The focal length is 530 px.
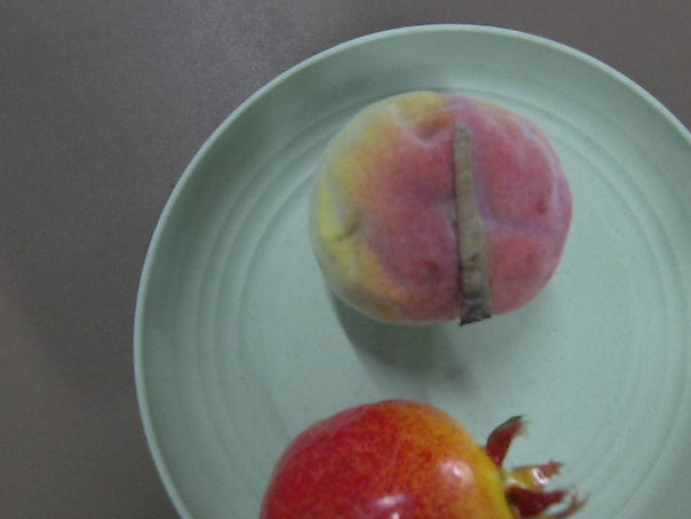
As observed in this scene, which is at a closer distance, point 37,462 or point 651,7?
point 37,462

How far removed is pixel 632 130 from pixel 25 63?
0.250m

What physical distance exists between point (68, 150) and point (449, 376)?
7.18 inches

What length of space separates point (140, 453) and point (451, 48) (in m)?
0.201

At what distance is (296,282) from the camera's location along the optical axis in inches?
8.39

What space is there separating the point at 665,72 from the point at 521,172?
13.3cm

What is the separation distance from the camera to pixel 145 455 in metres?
0.212

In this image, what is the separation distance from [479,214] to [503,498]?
0.081 m

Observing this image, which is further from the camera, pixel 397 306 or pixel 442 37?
pixel 442 37

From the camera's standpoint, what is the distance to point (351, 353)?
0.212 metres

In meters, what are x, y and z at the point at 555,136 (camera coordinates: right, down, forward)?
(0.087, -0.051, 0.217)

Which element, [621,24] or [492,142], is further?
[621,24]

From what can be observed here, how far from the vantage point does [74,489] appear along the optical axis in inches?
8.28

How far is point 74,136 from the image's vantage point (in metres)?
0.219

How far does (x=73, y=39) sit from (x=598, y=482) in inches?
11.12

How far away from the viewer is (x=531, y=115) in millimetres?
216

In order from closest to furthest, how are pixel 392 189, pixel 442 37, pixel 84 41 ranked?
pixel 392 189, pixel 442 37, pixel 84 41

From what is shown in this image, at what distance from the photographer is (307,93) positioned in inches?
7.86

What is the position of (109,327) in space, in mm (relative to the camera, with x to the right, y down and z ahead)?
(-96, 27, 215)

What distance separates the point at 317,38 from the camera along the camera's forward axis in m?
0.225

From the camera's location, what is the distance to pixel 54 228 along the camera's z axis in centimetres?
21.7

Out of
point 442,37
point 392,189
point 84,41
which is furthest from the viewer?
point 84,41

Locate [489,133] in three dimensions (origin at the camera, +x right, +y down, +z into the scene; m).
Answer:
(0.041, -0.036, 0.149)
